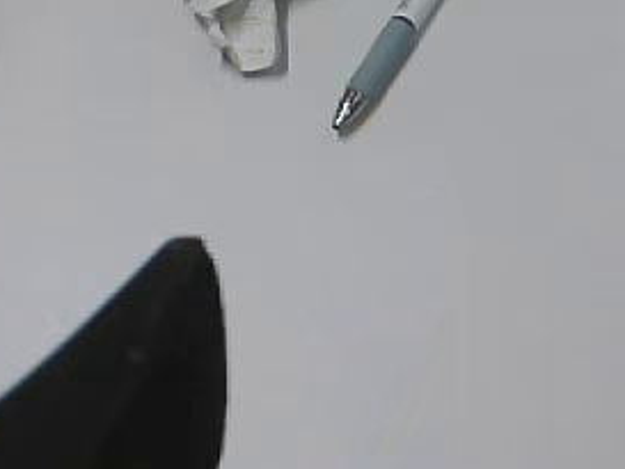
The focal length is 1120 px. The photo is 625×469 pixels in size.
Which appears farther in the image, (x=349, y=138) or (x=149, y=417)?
(x=349, y=138)

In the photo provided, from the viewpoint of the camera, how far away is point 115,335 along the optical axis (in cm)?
9.9

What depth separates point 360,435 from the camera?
1.154 ft

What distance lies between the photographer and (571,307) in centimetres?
36.9

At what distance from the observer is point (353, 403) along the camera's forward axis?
1.170 ft

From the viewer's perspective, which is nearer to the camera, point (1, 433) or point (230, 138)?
point (1, 433)

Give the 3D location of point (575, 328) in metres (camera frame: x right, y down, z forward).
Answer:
(0.086, 0.031, 0.366)

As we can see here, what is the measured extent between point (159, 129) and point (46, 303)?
73 mm

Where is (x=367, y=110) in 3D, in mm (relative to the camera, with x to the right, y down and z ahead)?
(20, -45, 410)

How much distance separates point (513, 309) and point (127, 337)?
0.284 metres

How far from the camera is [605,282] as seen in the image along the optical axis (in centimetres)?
37.4

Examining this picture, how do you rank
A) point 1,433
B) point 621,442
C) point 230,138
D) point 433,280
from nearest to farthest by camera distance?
point 1,433 → point 621,442 → point 433,280 → point 230,138

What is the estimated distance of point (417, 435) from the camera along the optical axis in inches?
13.82

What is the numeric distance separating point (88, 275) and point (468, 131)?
0.457 ft

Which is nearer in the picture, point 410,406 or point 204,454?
point 204,454

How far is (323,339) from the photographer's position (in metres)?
0.367

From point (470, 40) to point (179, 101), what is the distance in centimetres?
11.2

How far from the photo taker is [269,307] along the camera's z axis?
373 millimetres

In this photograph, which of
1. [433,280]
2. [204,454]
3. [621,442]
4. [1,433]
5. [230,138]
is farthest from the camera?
[230,138]

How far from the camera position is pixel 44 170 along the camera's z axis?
0.401 metres

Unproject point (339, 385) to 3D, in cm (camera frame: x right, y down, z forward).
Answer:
(0.9, 4.6, 36.0)

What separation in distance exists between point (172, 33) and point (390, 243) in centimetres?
12.2

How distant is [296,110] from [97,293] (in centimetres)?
9.4
